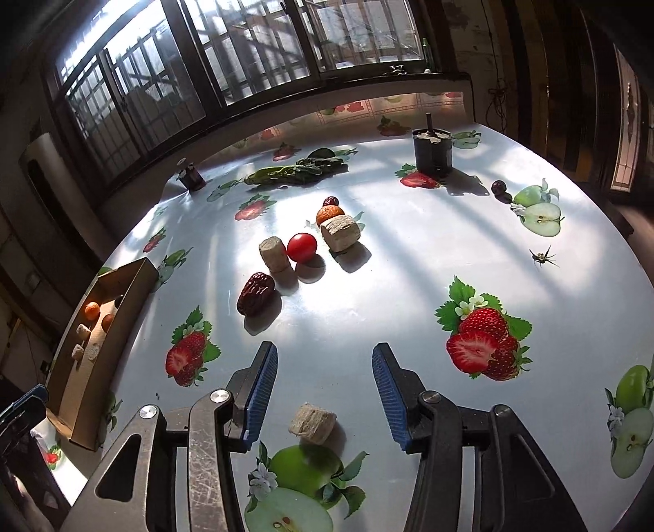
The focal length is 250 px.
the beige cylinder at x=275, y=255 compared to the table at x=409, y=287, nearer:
The table.
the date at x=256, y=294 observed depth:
221 mm.
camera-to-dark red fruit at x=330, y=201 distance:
299 mm.
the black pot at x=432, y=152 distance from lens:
293 mm.
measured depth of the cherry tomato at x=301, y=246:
246 mm.
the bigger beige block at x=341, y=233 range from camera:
240 mm.
